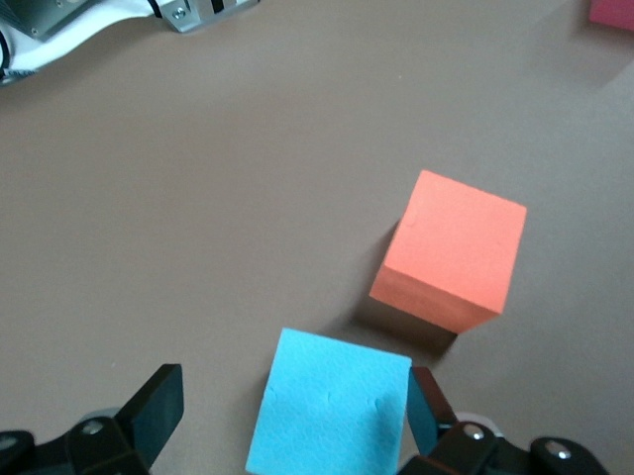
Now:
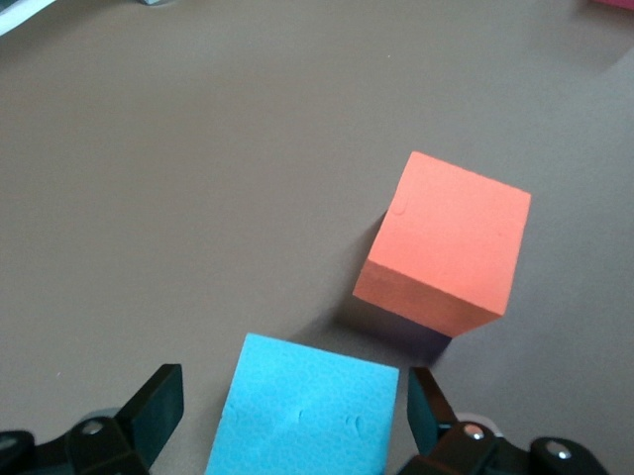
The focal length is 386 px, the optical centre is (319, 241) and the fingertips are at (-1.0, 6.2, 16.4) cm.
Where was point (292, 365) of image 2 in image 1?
[321, 355]
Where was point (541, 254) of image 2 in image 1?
[539, 259]
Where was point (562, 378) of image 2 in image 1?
[557, 370]
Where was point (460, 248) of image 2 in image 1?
[463, 256]
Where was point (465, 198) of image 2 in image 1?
[468, 212]
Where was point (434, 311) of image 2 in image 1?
[441, 310]
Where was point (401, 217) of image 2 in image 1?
[412, 228]
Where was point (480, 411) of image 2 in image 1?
[481, 406]
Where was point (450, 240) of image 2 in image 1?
[455, 249]
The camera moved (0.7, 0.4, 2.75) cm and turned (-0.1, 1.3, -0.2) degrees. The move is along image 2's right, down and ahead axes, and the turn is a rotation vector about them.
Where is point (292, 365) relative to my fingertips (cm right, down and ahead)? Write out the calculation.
Match in image 1: (321, 355)
Lens distortion: small
Corrected for the turn = (321, 355) rotated by (0.1, -1.3, 0.2) degrees = (312, 354)
Parallax in x = 312 - 292 = 20 px
Pixels from centre = 312 - 319 = -7 px
Depth = (focal length · move right - pixels from centre · move ahead) / parallax = (386 · 0.7 - (-7) · 2.75) / 20 = (270.2 - (-19.25)) / 20 = 289.45 / 20 = 14.5 cm
Right of the camera = (x - centre x) · depth / focal length = (292 - 319) · 14.5 / 386 = -1.0 cm
Down from the camera = (y - centre y) · depth / focal length = (365 - 241) · 14.5 / 386 = 4.7 cm
Offset = (right, down, depth) - fingertips = (-1.0, 4.7, 14.5) - (-1.0, 6.2, 16.4) = (0.0, -1.5, -1.9) cm
Between the fingers? maybe
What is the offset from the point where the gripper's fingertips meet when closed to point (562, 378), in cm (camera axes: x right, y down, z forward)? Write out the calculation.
Match in image 1: (557, 370)
Lens distortion: small
Corrected for the turn = (557, 370) rotated by (0.1, -1.3, 0.2) degrees = (545, 368)
Parallax in x = 545 - 562 = -17 px
Pixels from centre = 545 - 319 = 226 px
Depth = (focal length · move right - pixels from centre · move ahead) / parallax = (386 · 0.7 - 226 · 2.75) / (-17) = (270.2 - 621.5) / (-17) = -351.3 / (-17) = 20.7 cm
Right of the camera ≈ 13.2 cm
Down from the camera ≈ 7.4 cm
Offset = (right, down, depth) - fingertips = (13.2, 7.4, 20.7) - (-1.0, 6.2, 16.4) = (14.2, 1.2, 4.3) cm
Between the fingers? no
